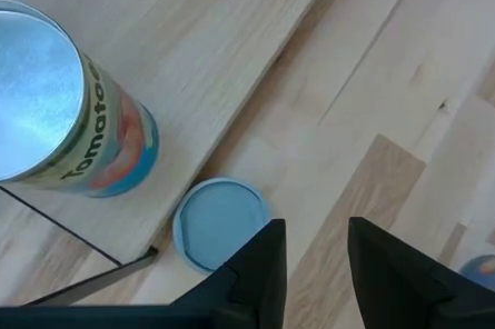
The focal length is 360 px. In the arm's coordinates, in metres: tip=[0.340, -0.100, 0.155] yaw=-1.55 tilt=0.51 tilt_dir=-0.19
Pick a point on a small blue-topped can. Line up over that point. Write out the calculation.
Small blue-topped can: at (219, 223)
Where the gripper would land: (272, 228)
Offset right in the picture ≈ -0.039 m
Offset up in the picture ≈ 0.004 m
Picture right, in the arm's axes = (cos(yaw), sin(yaw)) = (cos(-1.55), sin(-1.55)) = (0.021, -1.000)
Picture up, in the arm's axes = (-sin(yaw), cos(yaw)) = (1.000, 0.021)
Move = offset right × picture right + offset up × picture up = -0.039 × (0.021, -1.000) + 0.004 × (1.000, 0.021) = (0.003, 0.039) m
New position = tip + move = (0.340, -0.100) + (0.003, 0.039) = (0.343, -0.061) m
Distance to move = √(0.003² + 0.039²) = 0.039 m
Lined up before moving (within 0.02 m)? 0.039 ≥ 0.02, so no
